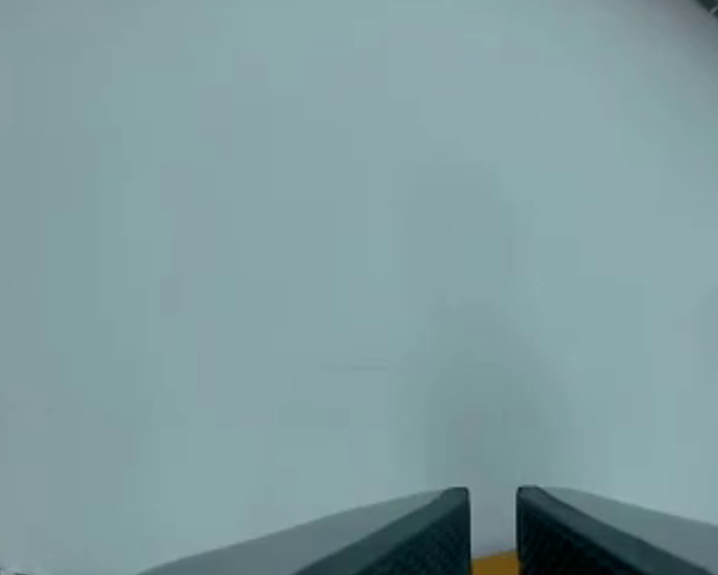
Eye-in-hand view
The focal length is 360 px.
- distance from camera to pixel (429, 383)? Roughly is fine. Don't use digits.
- five hundred forty-four millimetres
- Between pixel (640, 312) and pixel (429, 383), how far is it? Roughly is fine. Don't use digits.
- five hundred three millimetres
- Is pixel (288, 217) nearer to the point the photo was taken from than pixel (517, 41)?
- yes
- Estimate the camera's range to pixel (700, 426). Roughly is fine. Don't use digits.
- five hundred sixty-five millimetres
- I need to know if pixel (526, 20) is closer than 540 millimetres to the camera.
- no
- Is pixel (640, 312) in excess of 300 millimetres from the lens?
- yes
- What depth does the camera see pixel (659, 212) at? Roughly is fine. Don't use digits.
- six hundred fifty-seven millimetres
